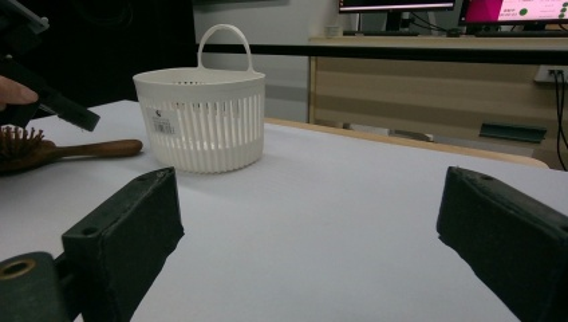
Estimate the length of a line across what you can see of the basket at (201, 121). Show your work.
Actual size ≈ 13.9 cm
Edge pixels: (144, 117), (265, 87)
Size in the image = sqrt((265 - 144)^2 + (117 - 87)^2) = 125 px
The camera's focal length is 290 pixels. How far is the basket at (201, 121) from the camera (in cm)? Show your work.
Depth = focal length * actual size / size in the image = 290 * 13.9 / 125 = 32.2 cm
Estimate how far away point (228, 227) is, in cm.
24.0
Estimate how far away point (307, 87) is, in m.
1.524
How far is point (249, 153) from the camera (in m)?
0.341
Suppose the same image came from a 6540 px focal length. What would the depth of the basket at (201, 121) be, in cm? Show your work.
Depth = focal length * actual size / size in the image = 6540 * 13.9 / 125 = 727.2 cm
